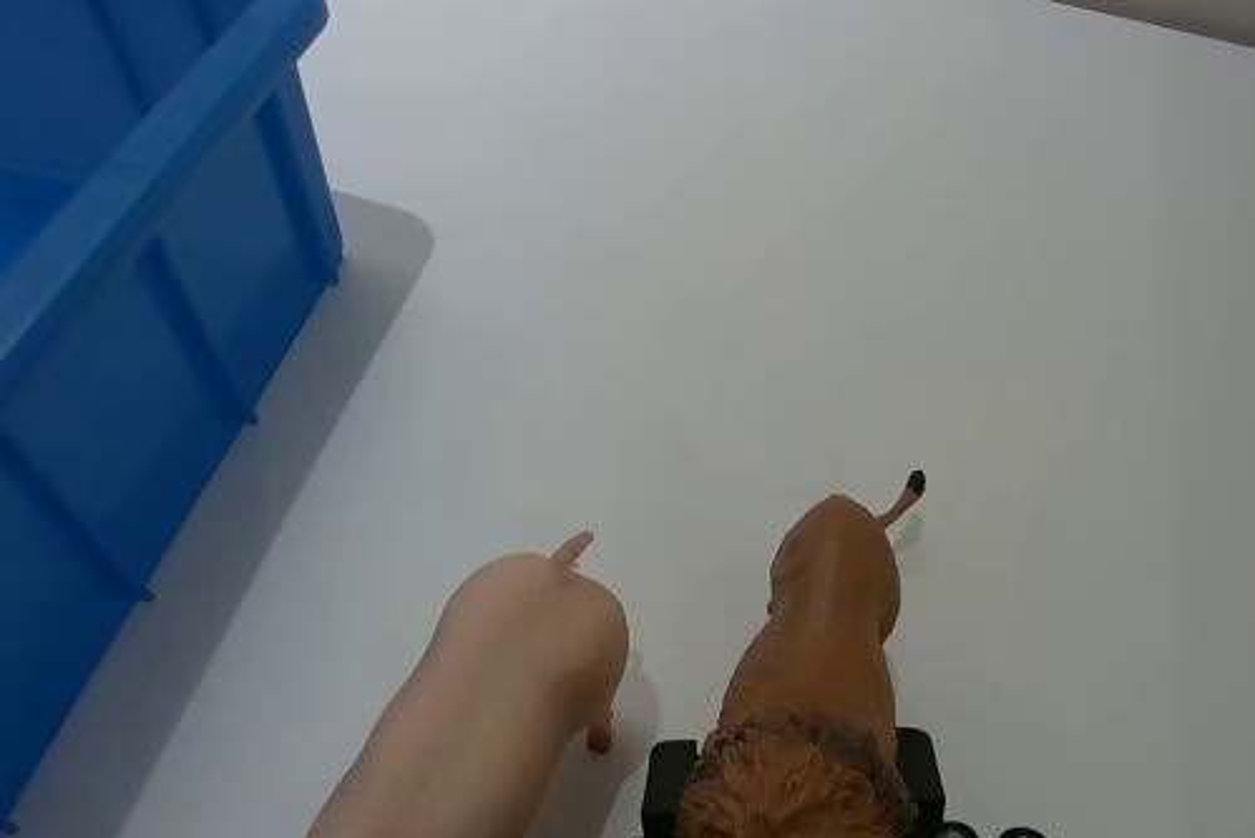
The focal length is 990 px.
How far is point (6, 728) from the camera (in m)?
0.170
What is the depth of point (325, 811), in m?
0.146
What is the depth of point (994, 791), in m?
0.203
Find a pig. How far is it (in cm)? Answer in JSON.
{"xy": [451, 798], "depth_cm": 14.4}
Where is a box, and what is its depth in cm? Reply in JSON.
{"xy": [212, 268], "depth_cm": 20.0}
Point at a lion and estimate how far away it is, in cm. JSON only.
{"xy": [811, 675], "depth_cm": 15.4}
